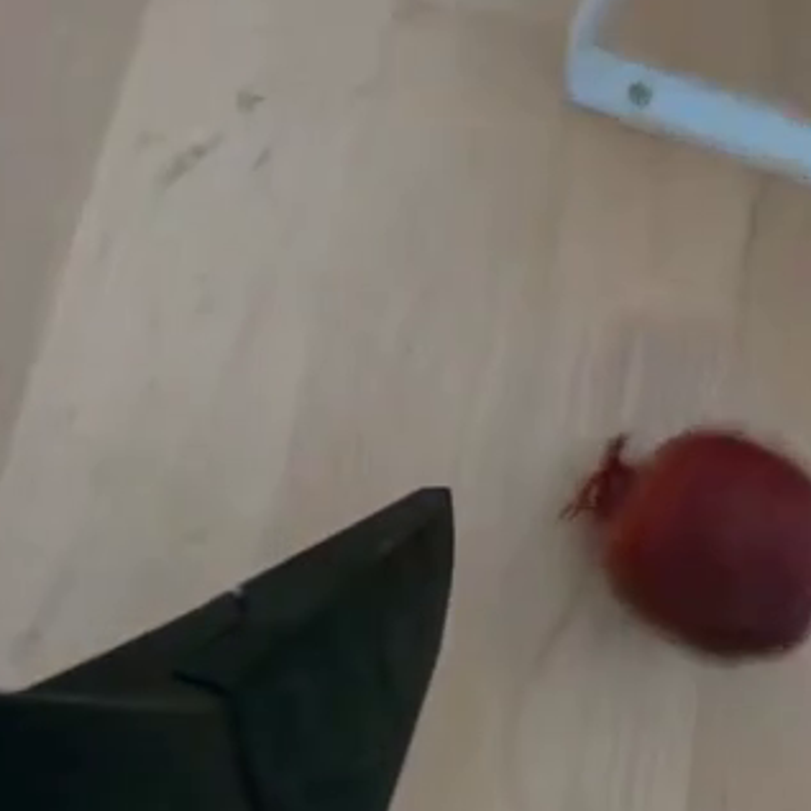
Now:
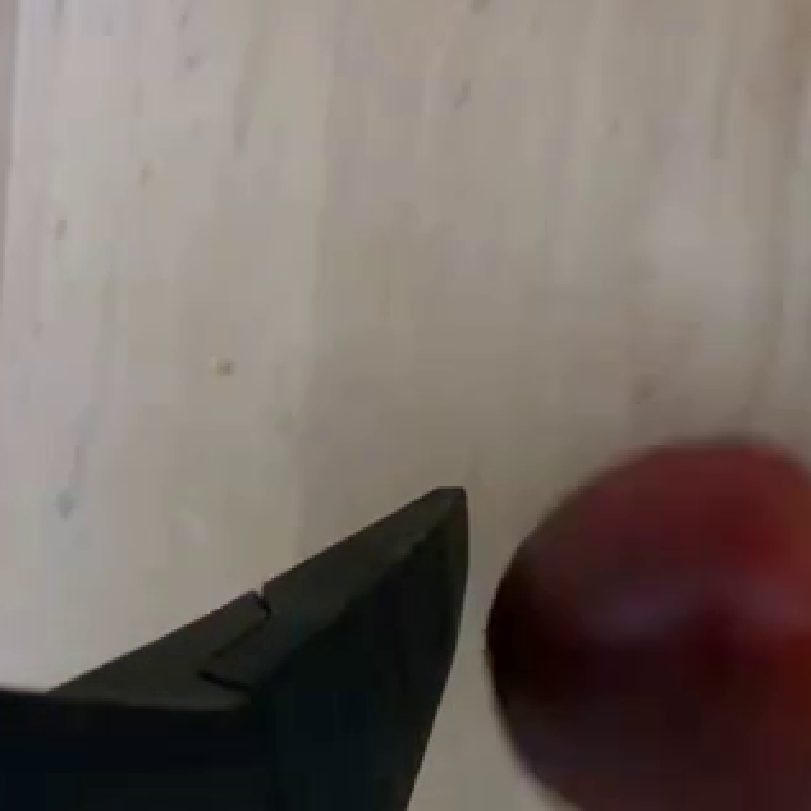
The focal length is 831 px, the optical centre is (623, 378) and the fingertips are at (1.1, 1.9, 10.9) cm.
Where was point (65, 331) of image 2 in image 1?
[57, 494]
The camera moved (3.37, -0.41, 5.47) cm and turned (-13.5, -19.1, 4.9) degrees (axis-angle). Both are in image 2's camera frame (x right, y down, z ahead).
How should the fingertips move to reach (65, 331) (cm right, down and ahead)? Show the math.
Match in image 1: (57, 494)
Lens distortion: small
With the camera's turn undone = (57, 494) rotated by (13.5, 19.1, -4.9) degrees = (403, 323)
Parallax in x = 403 - 65 = 338 px
Pixels from centre = 403 - 623 = -220 px
Depth = (focal length * move right - pixels from centre * move ahead) / parallax = (831 * 3.37 - (-220) * 5.47) / 338 = (2800.47 - (-1203.4)) / 338 = 4003.87 / 338 = 11.8 cm
Right of the camera = (x - centre x) * depth / focal length = (65 - 623) * 11.8 / 831 = -7.9 cm
Down from the camera = (y - centre y) * depth / focal length = (331 - 378) * 11.8 / 831 = -0.7 cm
From the fingertips = (right, down, depth) - fingertips = (-7.9, -0.7, 11.8) - (1.1, 1.9, 10.9) = (-9.0, -2.6, 0.9) cm
Between the fingers? no
